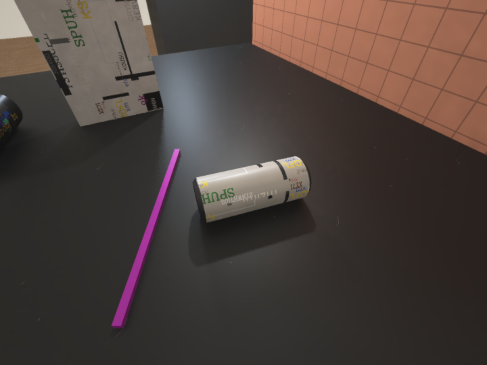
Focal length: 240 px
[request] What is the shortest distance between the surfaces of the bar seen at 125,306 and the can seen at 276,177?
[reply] 4.4 centimeters
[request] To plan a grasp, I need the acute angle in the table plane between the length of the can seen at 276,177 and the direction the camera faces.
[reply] 72°
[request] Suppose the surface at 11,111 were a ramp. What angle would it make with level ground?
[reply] 81°
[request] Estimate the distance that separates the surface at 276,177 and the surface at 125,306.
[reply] 19.1 centimeters
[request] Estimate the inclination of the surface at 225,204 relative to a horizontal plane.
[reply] 67°
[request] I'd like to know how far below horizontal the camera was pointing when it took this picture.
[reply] 43°
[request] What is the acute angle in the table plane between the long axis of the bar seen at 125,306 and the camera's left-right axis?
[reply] 90°
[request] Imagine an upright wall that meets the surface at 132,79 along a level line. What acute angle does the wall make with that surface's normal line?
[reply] 90°
